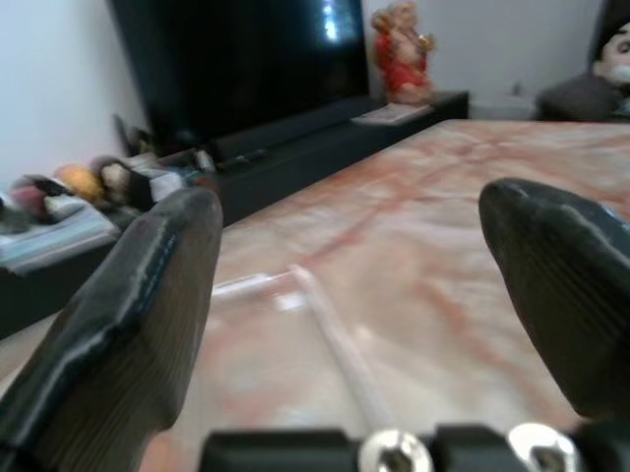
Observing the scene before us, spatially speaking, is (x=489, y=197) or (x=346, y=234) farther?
(x=346, y=234)

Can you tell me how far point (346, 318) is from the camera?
11.25 inches

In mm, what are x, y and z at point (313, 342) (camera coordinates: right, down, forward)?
(0, 77, 269)

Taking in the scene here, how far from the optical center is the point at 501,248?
90 millimetres

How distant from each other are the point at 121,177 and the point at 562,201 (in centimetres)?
126.9

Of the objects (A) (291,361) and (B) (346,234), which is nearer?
(A) (291,361)

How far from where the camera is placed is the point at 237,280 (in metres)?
0.35

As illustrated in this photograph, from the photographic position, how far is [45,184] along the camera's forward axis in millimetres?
907

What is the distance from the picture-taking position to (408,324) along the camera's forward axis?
0.27 m

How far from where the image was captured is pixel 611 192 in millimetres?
395

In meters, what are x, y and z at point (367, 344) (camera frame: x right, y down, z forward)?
(0.035, 0.075, 0.259)

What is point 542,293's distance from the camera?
7.5cm

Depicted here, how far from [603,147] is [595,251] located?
1.840 ft

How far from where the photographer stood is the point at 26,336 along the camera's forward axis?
1.098 feet

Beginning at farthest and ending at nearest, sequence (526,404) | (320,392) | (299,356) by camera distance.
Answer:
(299,356)
(320,392)
(526,404)

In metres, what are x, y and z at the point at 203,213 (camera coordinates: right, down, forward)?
(-0.022, -0.003, 0.079)

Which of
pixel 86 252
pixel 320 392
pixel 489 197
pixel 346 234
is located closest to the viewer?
pixel 489 197

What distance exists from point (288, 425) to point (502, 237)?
172 mm

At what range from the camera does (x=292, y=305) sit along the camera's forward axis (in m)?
0.31

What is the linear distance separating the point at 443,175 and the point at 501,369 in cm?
32.4

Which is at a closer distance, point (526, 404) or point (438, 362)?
point (526, 404)

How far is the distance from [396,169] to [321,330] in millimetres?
337
